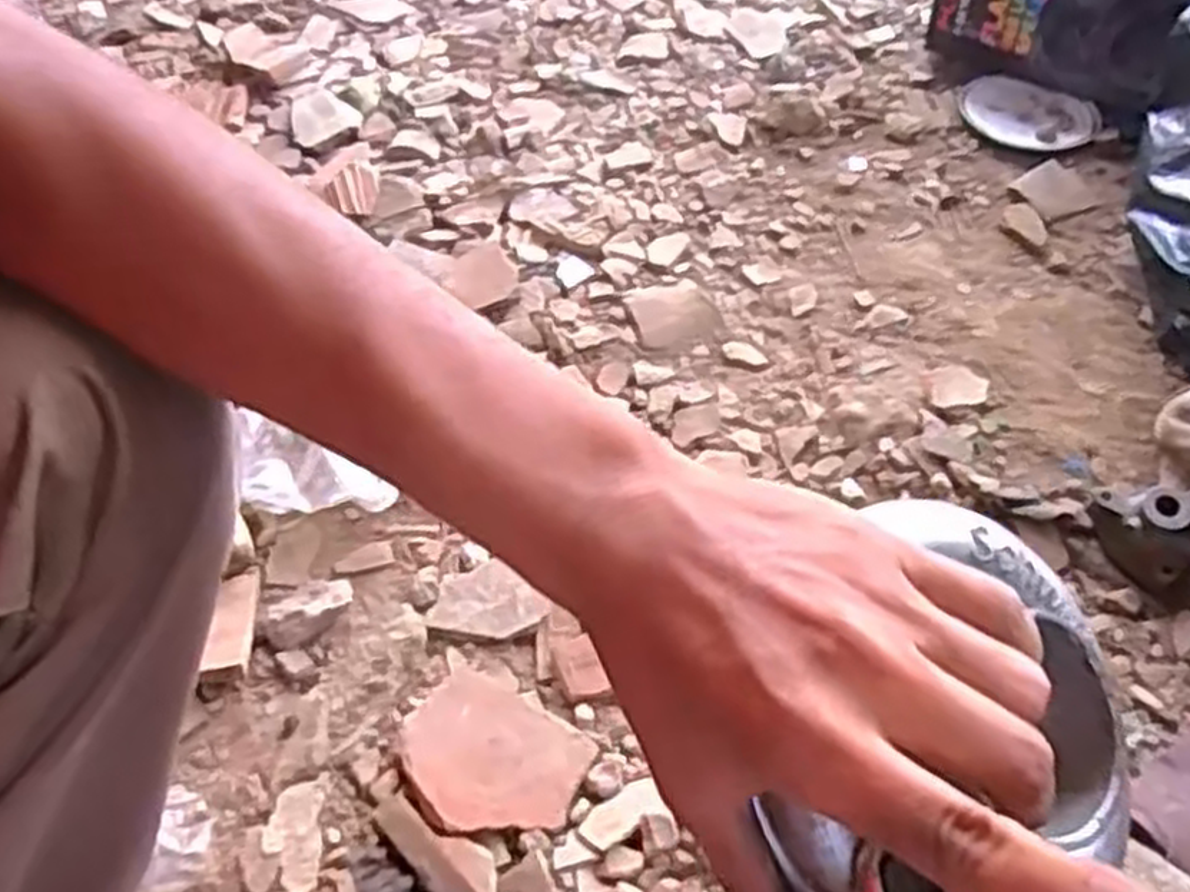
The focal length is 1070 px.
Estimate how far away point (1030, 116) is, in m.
1.101
